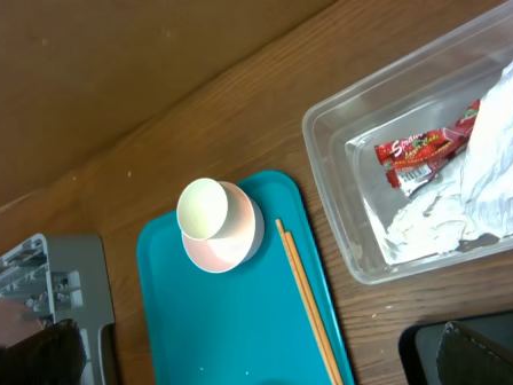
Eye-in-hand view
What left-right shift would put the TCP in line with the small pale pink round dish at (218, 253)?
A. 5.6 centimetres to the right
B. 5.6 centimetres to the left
B
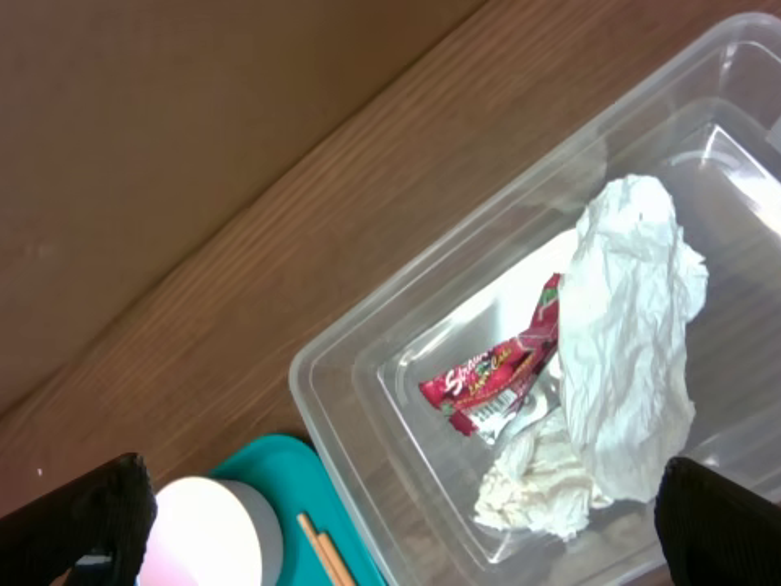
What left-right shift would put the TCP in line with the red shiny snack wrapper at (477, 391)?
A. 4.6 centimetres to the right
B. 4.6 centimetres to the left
A
